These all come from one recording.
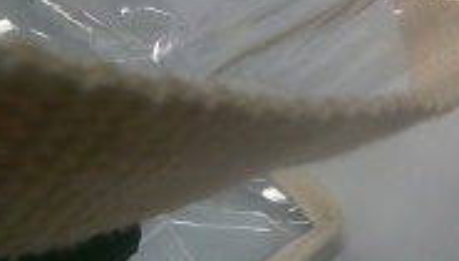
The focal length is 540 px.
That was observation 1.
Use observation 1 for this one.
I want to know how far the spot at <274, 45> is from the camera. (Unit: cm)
~26.2 centimeters
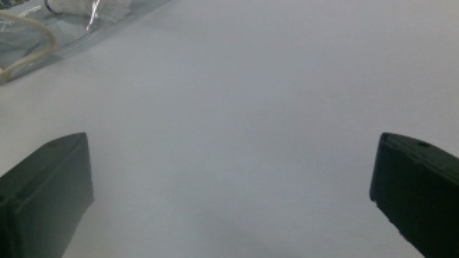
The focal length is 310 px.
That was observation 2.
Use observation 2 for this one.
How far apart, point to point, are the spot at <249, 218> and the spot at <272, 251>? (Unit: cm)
~2.0 centimeters
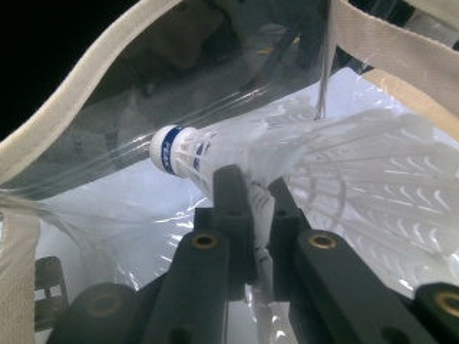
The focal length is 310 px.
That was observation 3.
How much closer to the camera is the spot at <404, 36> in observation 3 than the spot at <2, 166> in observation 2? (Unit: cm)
3.3 centimeters
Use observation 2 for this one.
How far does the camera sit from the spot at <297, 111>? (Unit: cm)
~20.9 centimeters
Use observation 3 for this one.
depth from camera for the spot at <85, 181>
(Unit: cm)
~33.1 centimeters
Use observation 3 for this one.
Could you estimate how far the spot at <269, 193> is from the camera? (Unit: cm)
~9.1 centimeters
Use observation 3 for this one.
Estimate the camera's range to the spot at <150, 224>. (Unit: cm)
~29.1 centimeters
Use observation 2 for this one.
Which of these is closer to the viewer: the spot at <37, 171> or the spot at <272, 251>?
the spot at <37, 171>
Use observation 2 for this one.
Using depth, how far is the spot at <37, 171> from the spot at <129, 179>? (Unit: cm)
~11.9 centimeters
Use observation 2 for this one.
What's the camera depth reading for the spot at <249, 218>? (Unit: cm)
~15.5 centimeters
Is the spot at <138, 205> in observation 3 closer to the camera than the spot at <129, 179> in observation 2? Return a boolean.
false
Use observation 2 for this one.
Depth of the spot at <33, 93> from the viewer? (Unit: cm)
~26.9 centimeters
